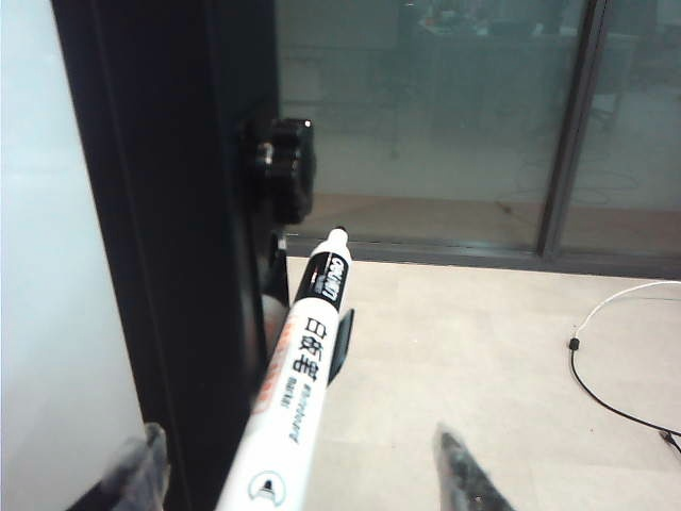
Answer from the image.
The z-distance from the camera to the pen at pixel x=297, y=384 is 0.105 m.
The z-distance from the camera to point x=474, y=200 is 1.543 m.
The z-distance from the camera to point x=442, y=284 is 1.603 m.
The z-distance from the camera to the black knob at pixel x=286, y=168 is 0.090 m.
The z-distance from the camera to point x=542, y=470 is 1.016 m.
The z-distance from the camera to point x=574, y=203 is 1.525 m.
